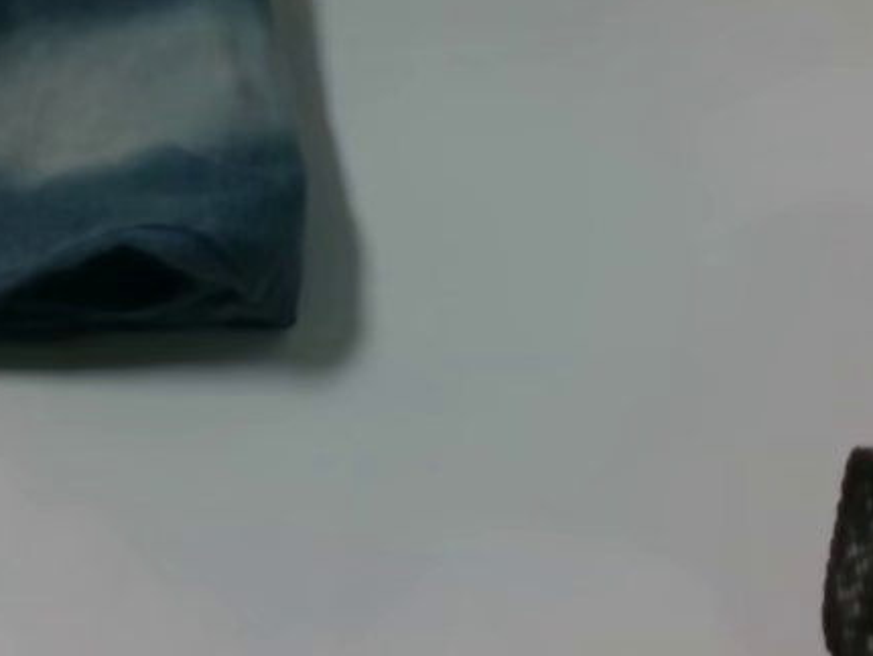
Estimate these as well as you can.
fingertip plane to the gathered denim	38.1cm
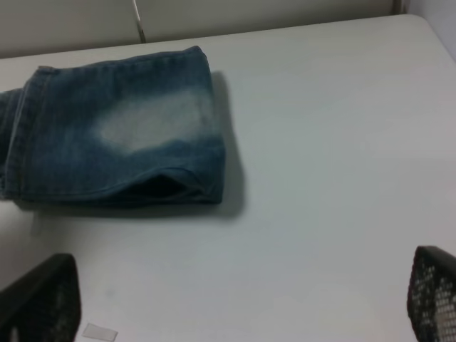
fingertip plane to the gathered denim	38.2cm
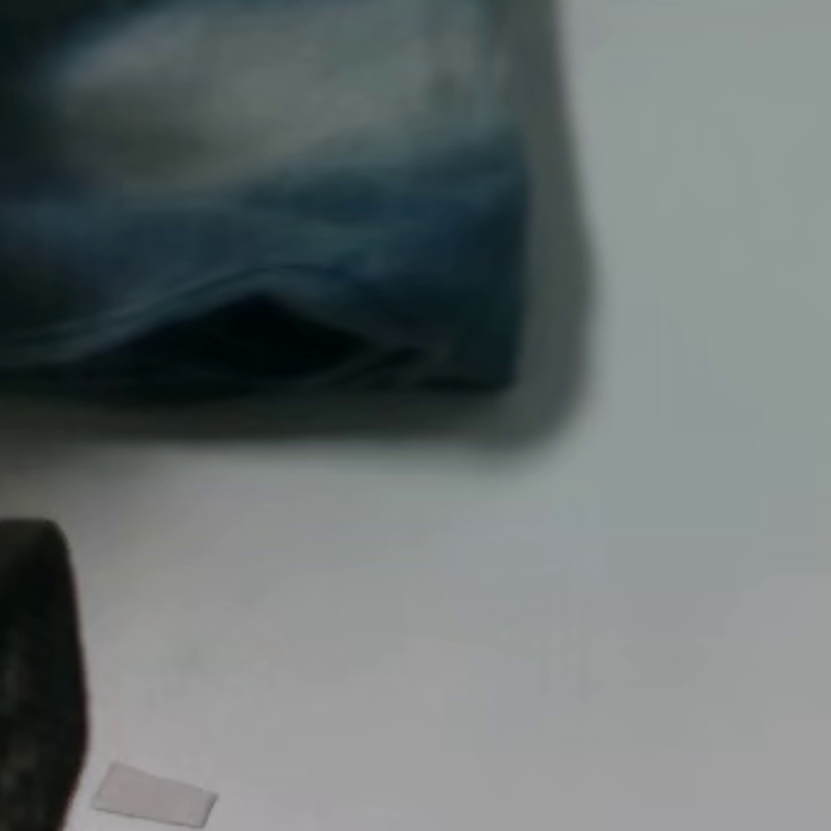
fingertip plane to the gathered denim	37.1cm
